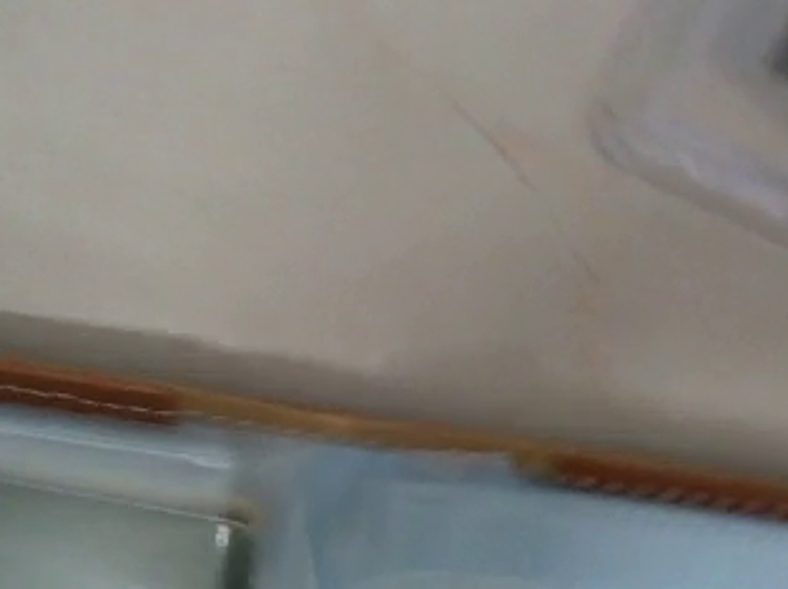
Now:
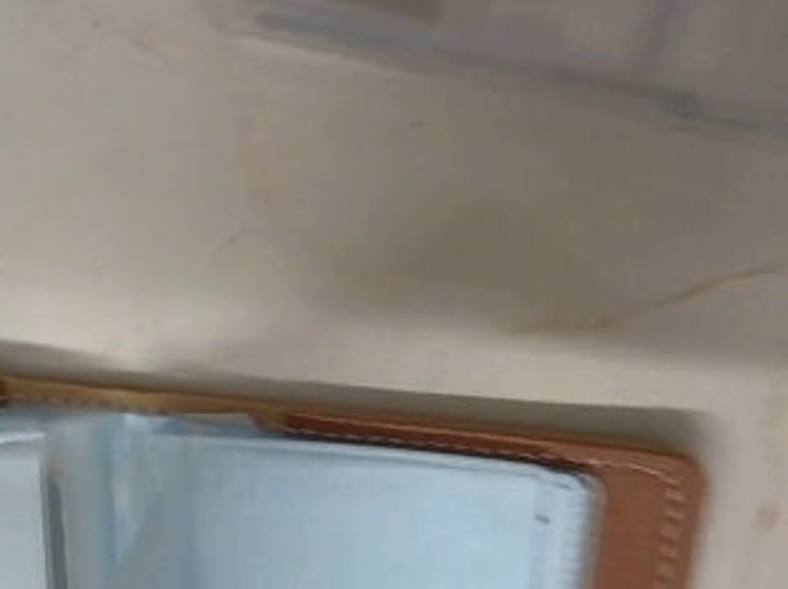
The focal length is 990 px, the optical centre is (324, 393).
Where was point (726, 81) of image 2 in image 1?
out of view
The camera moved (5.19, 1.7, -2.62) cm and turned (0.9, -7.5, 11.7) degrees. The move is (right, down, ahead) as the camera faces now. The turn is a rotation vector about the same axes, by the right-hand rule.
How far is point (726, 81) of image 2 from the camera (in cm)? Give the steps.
In image 1: out of view, so can't triangulate
Estimated depth: about 12.0 cm
